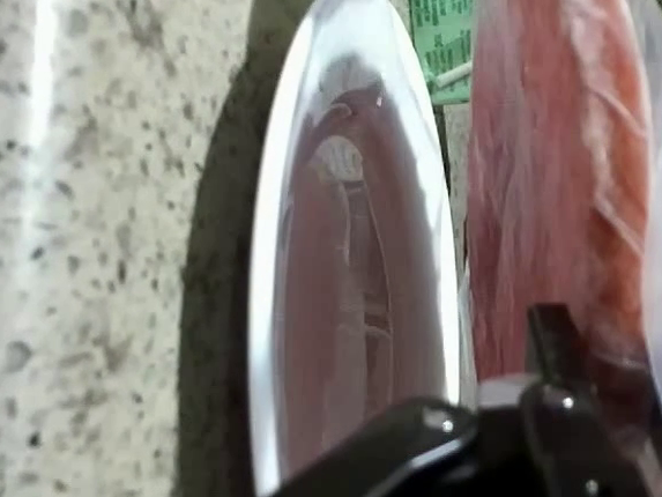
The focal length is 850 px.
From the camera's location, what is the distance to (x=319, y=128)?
0.248 m

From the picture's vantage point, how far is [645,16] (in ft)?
0.472

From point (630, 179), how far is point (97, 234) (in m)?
0.094

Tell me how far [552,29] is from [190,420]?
0.111 m

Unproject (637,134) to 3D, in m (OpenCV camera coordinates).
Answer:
(0.051, -0.019, 0.136)

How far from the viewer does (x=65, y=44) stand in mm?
155

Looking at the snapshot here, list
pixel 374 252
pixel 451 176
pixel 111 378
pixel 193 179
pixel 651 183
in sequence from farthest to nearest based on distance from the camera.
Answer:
pixel 451 176
pixel 374 252
pixel 193 179
pixel 111 378
pixel 651 183

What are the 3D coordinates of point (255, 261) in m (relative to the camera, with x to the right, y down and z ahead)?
(-0.015, 0.003, 0.178)

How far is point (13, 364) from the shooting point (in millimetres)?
143

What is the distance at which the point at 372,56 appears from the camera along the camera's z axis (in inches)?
10.93

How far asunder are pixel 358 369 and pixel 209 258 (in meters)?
0.107

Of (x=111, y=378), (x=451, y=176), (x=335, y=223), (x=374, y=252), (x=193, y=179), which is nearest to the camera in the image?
(x=111, y=378)

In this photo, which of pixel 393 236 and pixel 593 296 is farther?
pixel 393 236

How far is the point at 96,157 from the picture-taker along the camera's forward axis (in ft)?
0.522

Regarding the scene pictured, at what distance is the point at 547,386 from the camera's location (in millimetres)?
126

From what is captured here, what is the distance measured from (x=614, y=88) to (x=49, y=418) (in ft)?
0.355

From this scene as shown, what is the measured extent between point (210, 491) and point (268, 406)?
1.26 inches

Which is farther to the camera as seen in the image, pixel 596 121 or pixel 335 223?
pixel 335 223

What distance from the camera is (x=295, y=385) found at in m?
0.232

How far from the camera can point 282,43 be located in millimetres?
247

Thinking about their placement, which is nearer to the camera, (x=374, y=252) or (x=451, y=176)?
(x=374, y=252)

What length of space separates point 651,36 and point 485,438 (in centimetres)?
7.5

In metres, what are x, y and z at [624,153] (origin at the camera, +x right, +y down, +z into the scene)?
(0.049, -0.016, 0.136)
